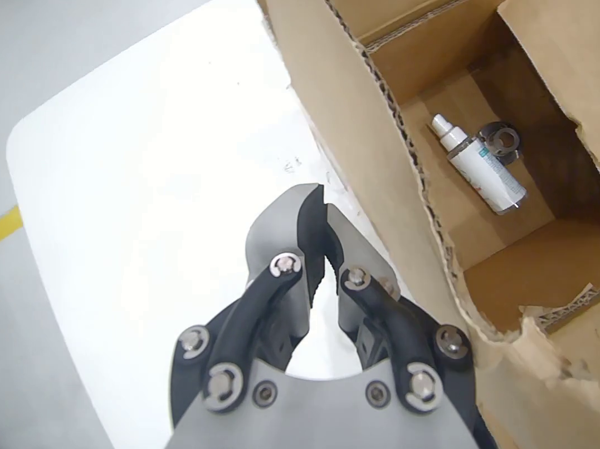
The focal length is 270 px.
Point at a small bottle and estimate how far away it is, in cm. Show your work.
Location: (469, 156)
Opposite edges: (433, 118), (516, 207)
Size in pixels = √((516 − 433)² + (207 − 118)²) = 122 px
Physical size ≈ 13.9 cm
Distance = focal length × physical size / size in pixels = 270 × 13.9 / 122 = 30.8 cm
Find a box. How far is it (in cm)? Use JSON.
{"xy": [531, 19], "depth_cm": 20.1}
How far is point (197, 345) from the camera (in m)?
0.069
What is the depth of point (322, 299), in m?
0.340
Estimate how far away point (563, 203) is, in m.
0.313
